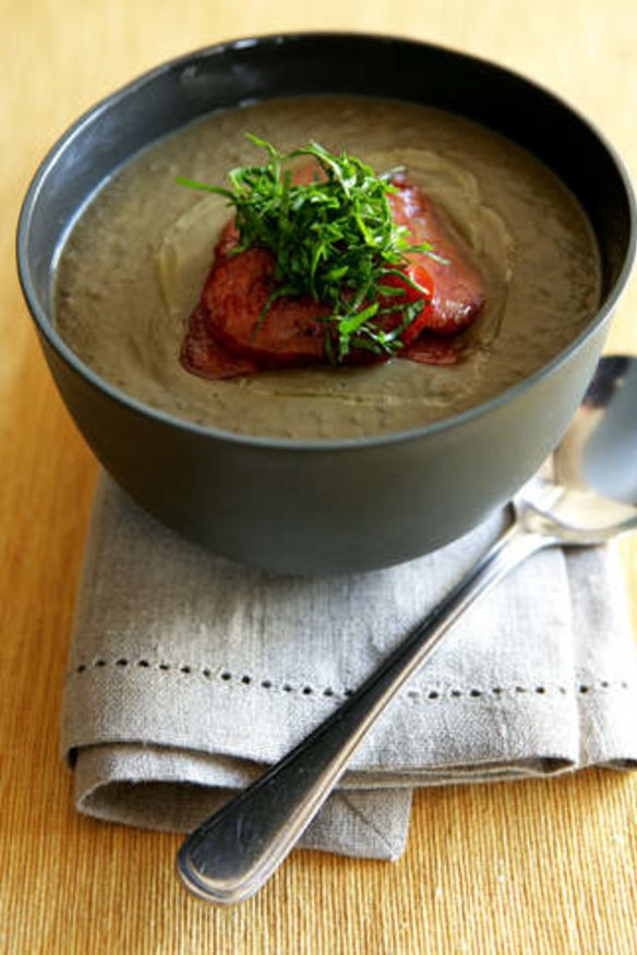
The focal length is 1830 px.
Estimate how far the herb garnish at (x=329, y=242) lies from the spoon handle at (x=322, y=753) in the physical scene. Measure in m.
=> Approximately 0.102 m.
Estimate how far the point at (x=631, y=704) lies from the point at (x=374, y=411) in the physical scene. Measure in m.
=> Approximately 0.083 m.
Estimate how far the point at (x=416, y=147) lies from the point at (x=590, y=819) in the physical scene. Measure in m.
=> Approximately 0.161 m.
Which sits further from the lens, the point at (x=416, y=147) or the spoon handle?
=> The point at (x=416, y=147).
